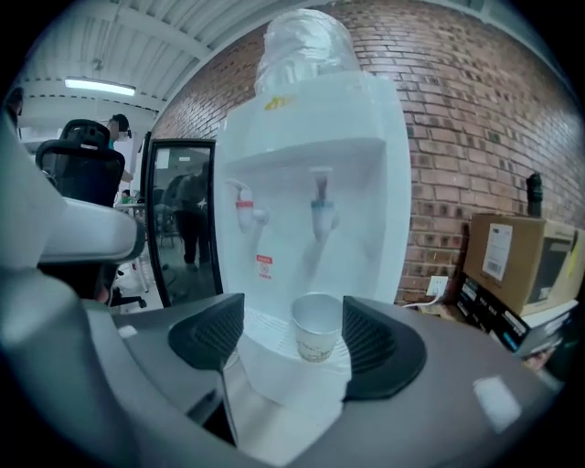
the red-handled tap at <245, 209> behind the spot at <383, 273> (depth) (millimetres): 40
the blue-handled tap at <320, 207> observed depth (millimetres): 135
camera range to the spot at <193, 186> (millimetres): 593
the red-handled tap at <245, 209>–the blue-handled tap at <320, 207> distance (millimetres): 98
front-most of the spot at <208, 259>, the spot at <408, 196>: spot at <408, 196>
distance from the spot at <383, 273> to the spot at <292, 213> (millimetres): 138
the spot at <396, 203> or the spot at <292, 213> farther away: spot at <292, 213>
